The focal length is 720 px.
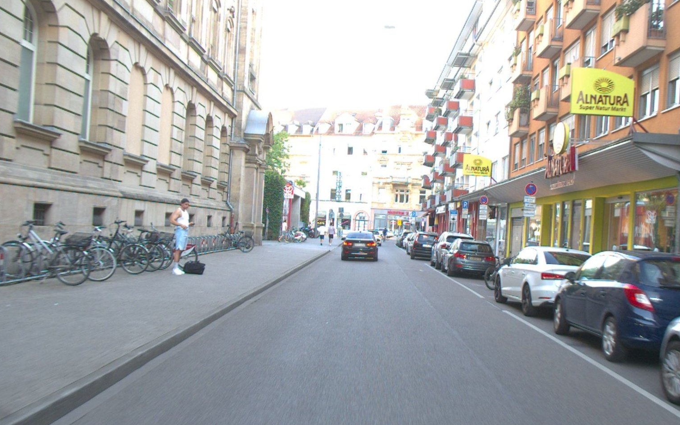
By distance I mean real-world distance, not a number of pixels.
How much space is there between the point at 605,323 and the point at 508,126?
3490cm

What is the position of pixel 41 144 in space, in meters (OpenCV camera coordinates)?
(-6.64, -1.44, 16.56)

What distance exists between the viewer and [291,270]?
2298 cm

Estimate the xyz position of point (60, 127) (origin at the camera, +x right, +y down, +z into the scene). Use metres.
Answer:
(-6.56, -1.90, 17.49)

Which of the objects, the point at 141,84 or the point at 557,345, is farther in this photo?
the point at 141,84

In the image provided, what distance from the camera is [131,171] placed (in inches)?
899

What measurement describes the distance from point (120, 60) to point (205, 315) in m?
12.2

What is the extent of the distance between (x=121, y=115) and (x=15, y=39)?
649 centimetres

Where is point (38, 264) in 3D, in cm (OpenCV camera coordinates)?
(-571, 94, 1408)

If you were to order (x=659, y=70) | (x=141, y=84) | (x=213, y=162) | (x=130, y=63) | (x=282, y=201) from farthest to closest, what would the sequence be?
(x=282, y=201), (x=213, y=162), (x=141, y=84), (x=130, y=63), (x=659, y=70)

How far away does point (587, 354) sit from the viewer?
9751 mm

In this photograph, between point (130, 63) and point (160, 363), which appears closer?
point (160, 363)

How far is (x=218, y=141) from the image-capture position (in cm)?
3501

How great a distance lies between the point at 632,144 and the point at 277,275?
33.1 ft

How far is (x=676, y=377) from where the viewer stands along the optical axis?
23.6 feet

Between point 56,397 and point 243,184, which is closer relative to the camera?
point 56,397

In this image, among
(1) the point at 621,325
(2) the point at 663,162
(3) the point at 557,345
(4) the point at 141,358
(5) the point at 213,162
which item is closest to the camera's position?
(4) the point at 141,358

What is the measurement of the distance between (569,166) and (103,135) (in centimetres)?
1395

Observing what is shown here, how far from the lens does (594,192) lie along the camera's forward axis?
84.0 ft

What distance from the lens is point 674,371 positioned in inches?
288

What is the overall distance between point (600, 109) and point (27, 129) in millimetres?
13568

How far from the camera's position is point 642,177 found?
20428 millimetres

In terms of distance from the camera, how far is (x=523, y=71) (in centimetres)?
3714
